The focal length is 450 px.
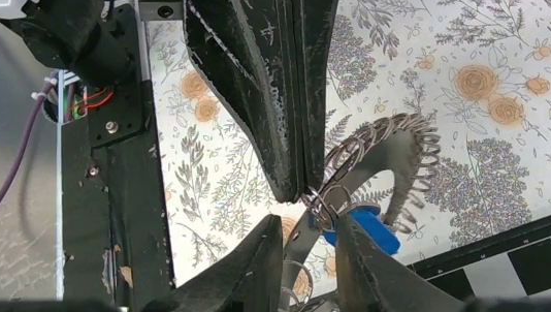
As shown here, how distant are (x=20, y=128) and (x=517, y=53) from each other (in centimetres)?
58.6

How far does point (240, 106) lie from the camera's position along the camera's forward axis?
16.9 cm

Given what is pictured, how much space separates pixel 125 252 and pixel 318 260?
0.203 m

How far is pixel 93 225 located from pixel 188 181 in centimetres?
11.4

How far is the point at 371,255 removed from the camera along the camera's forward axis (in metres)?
0.101

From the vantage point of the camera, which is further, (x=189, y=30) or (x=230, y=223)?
(x=230, y=223)

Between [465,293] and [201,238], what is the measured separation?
249 millimetres

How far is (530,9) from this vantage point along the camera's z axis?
429 mm

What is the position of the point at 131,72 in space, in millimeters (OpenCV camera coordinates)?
(-171, -99, 553)

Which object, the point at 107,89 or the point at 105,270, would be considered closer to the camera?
the point at 105,270

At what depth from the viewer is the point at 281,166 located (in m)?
0.142

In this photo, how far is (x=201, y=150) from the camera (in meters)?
0.488

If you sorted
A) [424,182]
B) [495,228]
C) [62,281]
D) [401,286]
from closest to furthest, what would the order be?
[401,286]
[495,228]
[424,182]
[62,281]

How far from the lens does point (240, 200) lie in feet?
1.472

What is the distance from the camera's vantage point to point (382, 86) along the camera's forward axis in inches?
17.67

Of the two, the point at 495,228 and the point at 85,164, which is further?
the point at 85,164

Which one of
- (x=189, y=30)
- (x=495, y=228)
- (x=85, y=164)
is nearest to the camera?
(x=189, y=30)

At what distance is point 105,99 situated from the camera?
0.547m

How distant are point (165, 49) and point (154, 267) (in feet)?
0.875

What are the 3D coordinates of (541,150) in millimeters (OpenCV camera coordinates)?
(234, -5, 374)

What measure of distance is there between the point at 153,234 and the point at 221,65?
331mm

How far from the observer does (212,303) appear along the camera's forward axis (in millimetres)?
77

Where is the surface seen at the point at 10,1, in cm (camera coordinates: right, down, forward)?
(-23.2, -13.5, 41.2)
